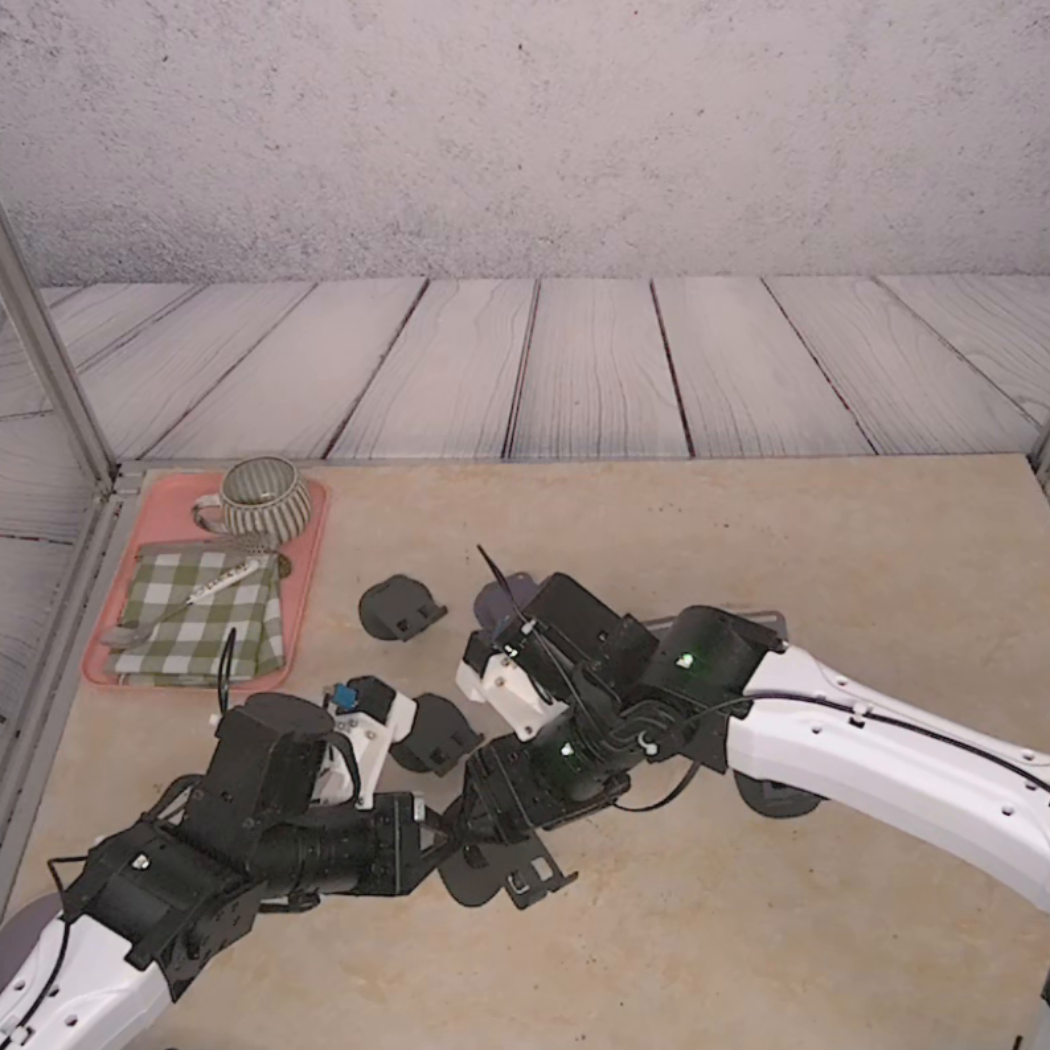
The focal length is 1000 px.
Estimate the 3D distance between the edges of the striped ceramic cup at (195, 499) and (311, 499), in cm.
13.0
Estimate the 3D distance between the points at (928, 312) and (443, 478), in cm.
59.0
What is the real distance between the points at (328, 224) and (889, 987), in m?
0.889
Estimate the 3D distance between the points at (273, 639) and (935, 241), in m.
0.816
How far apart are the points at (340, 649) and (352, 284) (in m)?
0.396
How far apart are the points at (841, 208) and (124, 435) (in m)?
0.875
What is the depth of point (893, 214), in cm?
102.5
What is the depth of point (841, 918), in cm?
88.1
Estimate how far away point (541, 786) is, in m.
0.662
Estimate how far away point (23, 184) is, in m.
0.989
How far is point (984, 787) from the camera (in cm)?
47.2
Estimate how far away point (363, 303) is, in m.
1.102
